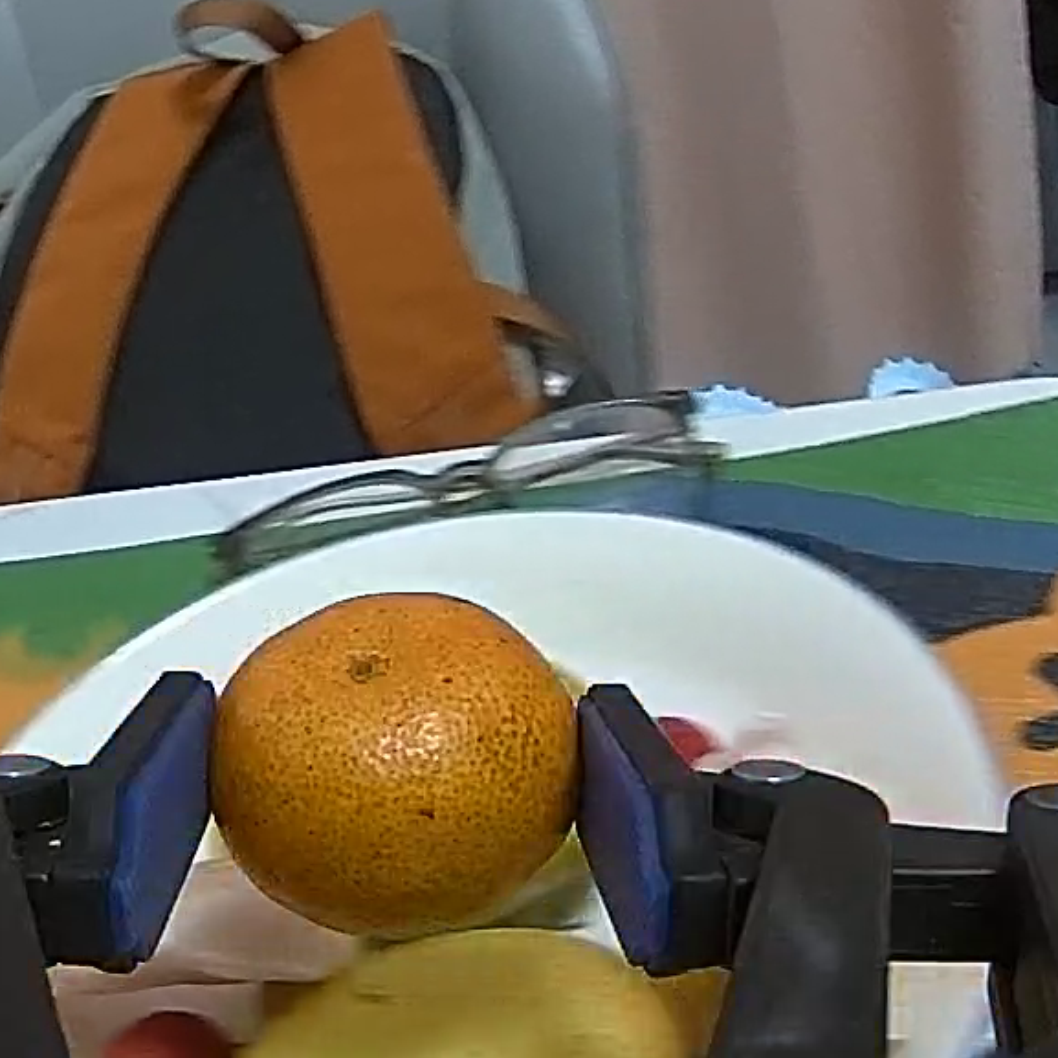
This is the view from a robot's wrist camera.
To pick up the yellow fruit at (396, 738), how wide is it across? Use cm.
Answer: Around 3.5cm
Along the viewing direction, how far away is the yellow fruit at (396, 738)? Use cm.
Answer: Around 12.2cm
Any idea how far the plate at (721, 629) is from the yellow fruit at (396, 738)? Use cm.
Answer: Around 17.0cm
